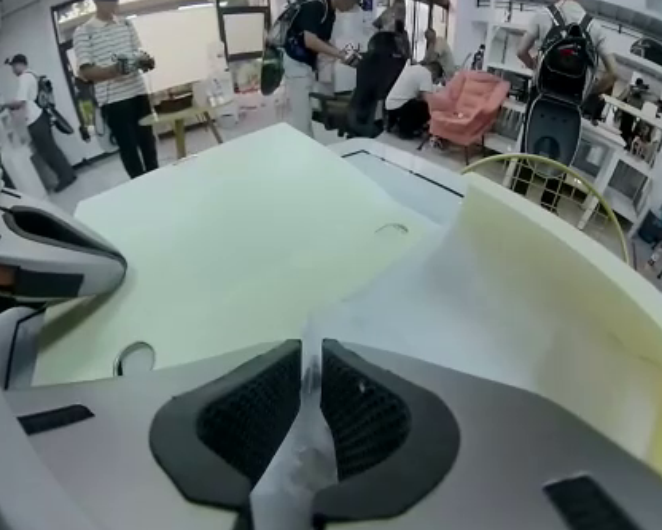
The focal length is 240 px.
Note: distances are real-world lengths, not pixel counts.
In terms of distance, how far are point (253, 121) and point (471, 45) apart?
707.8cm

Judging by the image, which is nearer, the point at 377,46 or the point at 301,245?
the point at 301,245

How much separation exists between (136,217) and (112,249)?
88mm

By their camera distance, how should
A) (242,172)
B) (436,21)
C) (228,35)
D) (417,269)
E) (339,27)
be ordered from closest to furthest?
(417,269), (242,172), (228,35), (339,27), (436,21)

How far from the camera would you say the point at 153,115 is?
1.049m

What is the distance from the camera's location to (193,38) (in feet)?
7.775

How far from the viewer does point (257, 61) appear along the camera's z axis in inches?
124.09

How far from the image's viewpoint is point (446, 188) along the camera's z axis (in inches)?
10.25

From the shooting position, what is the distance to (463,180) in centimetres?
26.8

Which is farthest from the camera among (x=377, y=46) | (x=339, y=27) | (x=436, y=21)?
(x=436, y=21)

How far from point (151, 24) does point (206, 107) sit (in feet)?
11.045

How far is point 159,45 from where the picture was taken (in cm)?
216.8

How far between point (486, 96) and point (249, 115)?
10.699ft

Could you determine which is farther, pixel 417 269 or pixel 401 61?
pixel 401 61

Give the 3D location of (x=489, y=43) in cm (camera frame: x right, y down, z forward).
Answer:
(154.9, -197.4, 147.6)

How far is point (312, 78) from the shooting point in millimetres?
1526

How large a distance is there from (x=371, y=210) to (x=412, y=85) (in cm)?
275.4

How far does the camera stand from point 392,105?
2233mm

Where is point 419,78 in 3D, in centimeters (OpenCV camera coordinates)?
(98.8, -193.7, 205.1)

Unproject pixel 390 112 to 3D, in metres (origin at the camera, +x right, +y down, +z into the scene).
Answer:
(0.715, -1.719, 2.397)

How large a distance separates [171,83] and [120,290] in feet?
14.489

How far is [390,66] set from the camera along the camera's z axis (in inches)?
50.88

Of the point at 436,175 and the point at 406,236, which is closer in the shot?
the point at 406,236
